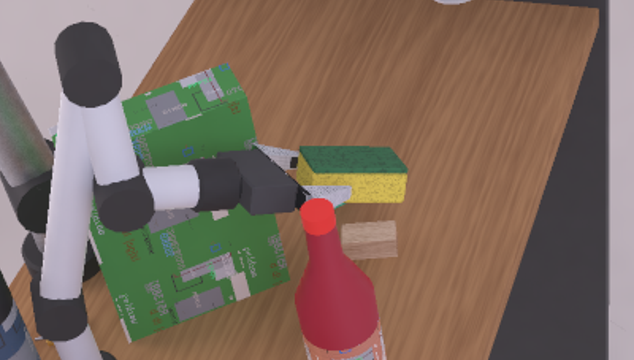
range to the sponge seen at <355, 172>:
1.34 meters
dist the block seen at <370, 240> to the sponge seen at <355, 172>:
0.22 meters
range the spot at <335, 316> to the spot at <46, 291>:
0.30 meters
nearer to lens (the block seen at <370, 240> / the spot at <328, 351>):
the spot at <328, 351>
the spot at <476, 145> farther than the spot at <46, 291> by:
0.33 meters
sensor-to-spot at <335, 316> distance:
1.25 meters
